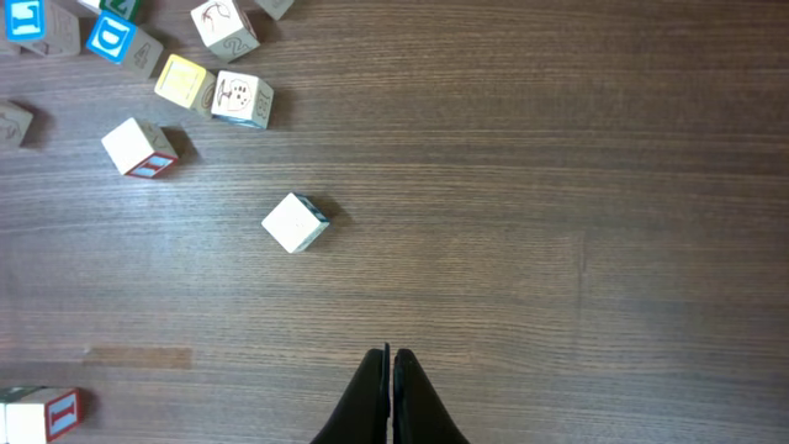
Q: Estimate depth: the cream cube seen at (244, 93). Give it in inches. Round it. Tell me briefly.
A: The camera is separated from the cream cube seen at (244, 93) by 11 inches.
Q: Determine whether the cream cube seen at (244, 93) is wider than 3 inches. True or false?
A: false
